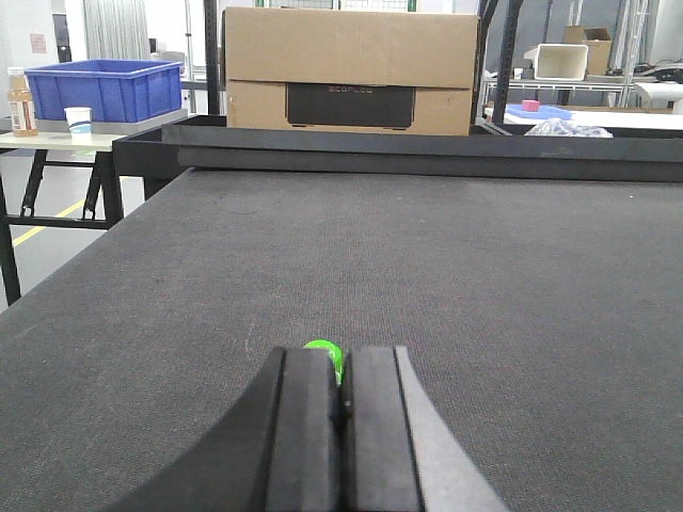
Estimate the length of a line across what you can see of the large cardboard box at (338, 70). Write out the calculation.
True size ≈ 44.9 cm
Edges: (223, 66), (471, 76)
Size in the image = sqrt((471 - 223)^2 + (76 - 66)^2) = 248 px
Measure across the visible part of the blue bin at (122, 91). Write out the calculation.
True size ≈ 44.2 cm
Edges: (31, 91), (180, 91)
Size in the image = 180 - 31 = 149 px
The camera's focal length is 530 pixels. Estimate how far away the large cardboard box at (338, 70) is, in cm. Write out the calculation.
Depth = focal length * true size / size in the image = 530 * 44.9 / 248 = 96.0 cm
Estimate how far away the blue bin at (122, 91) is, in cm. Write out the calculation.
Depth = focal length * true size / size in the image = 530 * 44.2 / 149 = 157.2 cm
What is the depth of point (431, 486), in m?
0.07
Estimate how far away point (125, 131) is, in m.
1.46
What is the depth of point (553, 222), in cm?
74.3
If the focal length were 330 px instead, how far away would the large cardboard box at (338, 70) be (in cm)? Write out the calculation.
Depth = focal length * true size / size in the image = 330 * 44.9 / 248 = 59.7 cm
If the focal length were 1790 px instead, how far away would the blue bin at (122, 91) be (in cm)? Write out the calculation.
Depth = focal length * true size / size in the image = 1790 * 44.2 / 149 = 531.0 cm
